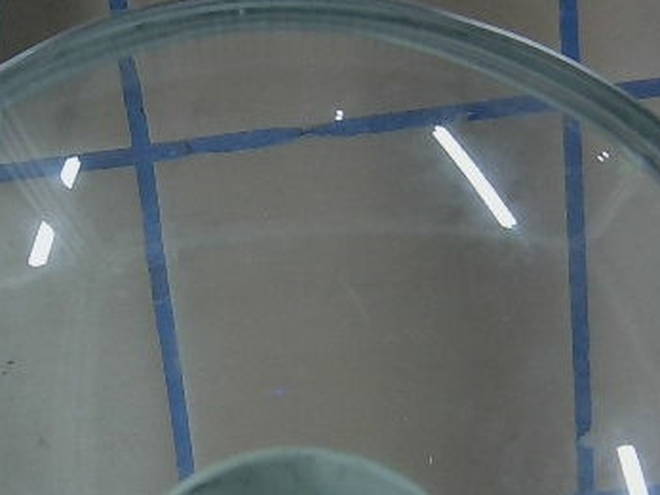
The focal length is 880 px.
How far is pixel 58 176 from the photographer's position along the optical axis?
0.470 metres

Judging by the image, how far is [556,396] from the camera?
1.725 feet

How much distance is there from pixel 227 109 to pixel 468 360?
0.658 feet

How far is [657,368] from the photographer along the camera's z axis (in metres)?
0.505

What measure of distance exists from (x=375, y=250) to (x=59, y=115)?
19.0 centimetres

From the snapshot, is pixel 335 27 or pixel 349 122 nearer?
pixel 335 27

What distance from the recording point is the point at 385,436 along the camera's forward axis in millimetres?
524

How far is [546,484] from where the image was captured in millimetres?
535

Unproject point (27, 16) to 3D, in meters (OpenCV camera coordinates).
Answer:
(-0.162, -0.124, 0.462)

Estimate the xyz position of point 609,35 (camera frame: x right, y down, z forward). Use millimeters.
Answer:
(149, -114, 495)

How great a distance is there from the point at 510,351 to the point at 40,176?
0.284 metres

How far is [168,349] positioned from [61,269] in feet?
0.251

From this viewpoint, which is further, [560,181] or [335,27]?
[560,181]

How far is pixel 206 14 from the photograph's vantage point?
7.05 inches

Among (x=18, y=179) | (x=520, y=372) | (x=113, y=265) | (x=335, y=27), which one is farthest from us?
(x=520, y=372)

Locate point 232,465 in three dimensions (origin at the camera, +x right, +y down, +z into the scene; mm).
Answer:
(-16, 37, 147)

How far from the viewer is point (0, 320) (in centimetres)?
48.1

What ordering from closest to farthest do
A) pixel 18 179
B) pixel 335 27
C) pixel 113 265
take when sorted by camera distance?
pixel 335 27 → pixel 18 179 → pixel 113 265

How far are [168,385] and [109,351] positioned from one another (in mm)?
40

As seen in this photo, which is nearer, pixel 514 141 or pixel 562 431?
pixel 514 141

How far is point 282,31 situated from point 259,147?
30.3 cm

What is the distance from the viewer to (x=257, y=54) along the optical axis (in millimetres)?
476

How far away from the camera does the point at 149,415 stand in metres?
0.508
